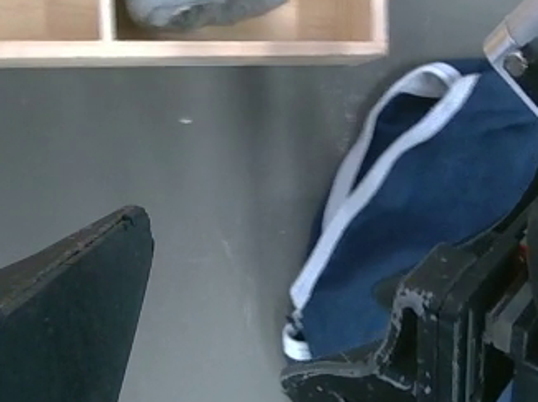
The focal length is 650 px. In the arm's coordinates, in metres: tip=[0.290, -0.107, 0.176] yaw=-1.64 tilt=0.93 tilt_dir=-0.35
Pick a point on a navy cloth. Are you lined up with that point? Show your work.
Navy cloth: pixel (457, 182)
Going straight down, the gripper lands at: (219, 182)
Offset right in the image ≈ 0.121 m
Offset up in the image ≈ -0.002 m
Image right, in the arm's axes = (cos(yaw), sin(yaw)) = (cos(-1.64), sin(-1.64)) = (-0.069, -0.998)
Image up, in the arm's axes = (-sin(yaw), cos(yaw)) = (0.998, -0.069)
Move = offset right × image right + offset up × image up = 0.121 × (-0.069, -0.998) + (-0.002) × (0.998, -0.069) = (-0.010, -0.121) m
New position = tip + move = (0.290, -0.107) + (-0.010, -0.121) = (0.280, -0.228) m
Distance to move = √((-0.010)² + (-0.121)²) = 0.121 m
Lined up (within 0.02 m)? 0.121 ≥ 0.02, so no
